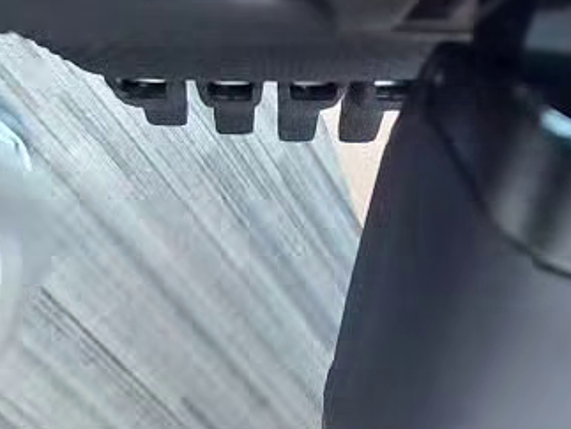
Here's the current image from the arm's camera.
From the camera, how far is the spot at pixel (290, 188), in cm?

Approximately 71.3 cm.

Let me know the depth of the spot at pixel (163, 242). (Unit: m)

Maybe 0.624 m.

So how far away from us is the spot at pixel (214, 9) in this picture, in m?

Approximately 0.053 m.

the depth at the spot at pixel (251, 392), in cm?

Around 73.2 cm.

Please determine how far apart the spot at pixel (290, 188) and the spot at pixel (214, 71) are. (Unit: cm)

My estimate is 63.4 cm.

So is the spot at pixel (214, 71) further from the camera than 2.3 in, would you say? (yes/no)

Yes

